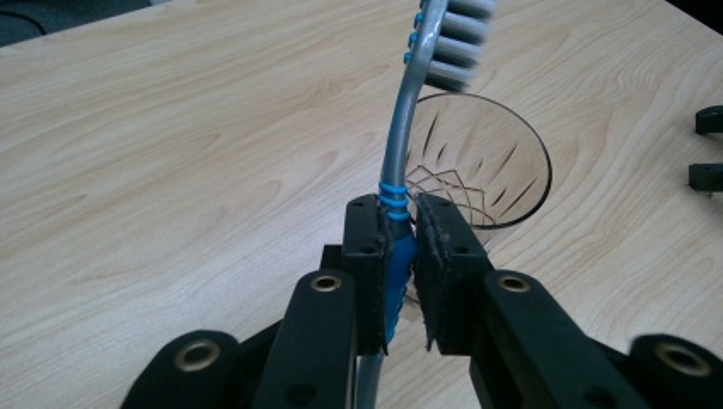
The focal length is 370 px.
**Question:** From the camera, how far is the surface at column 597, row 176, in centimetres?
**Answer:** I'd say 29.8 cm.

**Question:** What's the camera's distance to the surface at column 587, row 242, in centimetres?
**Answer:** I'd estimate 26.7 cm.

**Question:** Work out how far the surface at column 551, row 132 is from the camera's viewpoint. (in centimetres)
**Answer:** Somewhere near 31.7 cm.

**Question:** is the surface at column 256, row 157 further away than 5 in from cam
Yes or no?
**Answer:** Yes

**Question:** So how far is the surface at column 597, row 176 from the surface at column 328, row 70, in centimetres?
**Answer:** My estimate is 24.4 cm.

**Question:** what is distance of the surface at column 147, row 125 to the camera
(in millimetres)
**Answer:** That's 285 mm.

